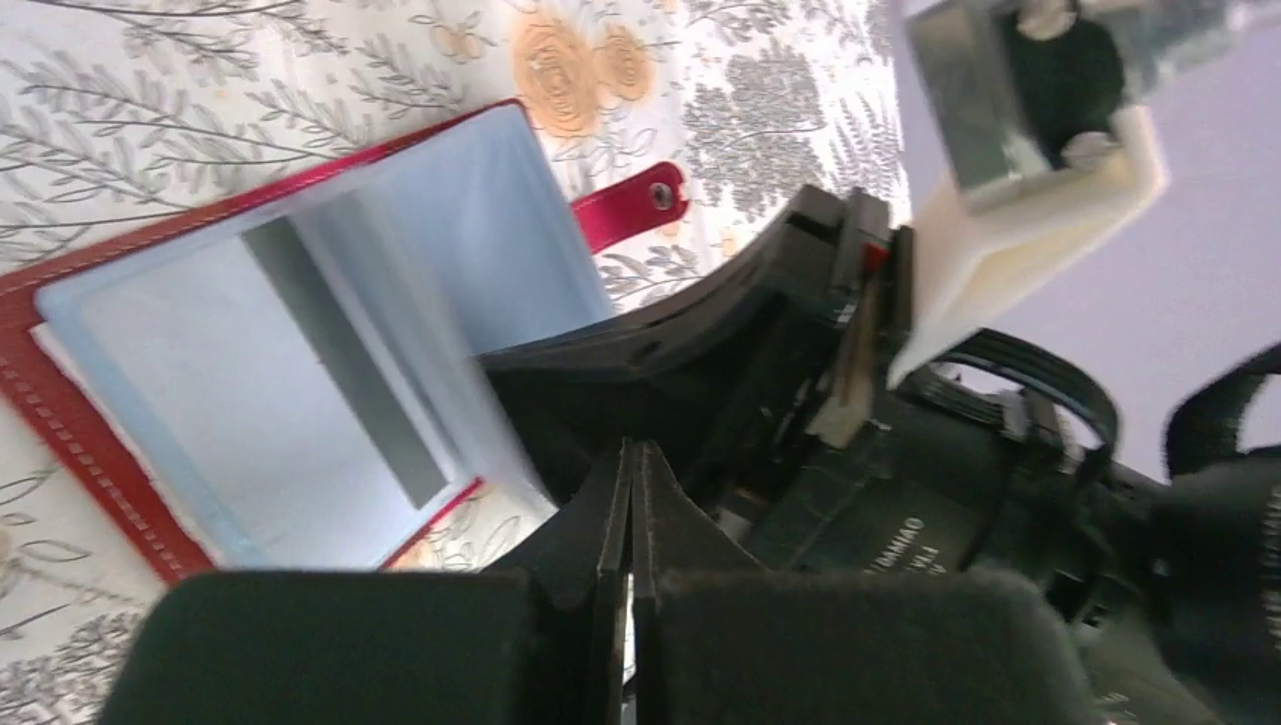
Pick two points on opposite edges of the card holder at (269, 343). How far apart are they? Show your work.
Real size ~ 10.2 cm
Opposite edges: (304, 180), (425, 526)
Apparent size = sqrt((425 - 304)**2 + (526 - 180)**2) = 367 px
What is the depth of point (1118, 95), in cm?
8.9
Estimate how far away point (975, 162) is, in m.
0.10
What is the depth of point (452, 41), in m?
0.21
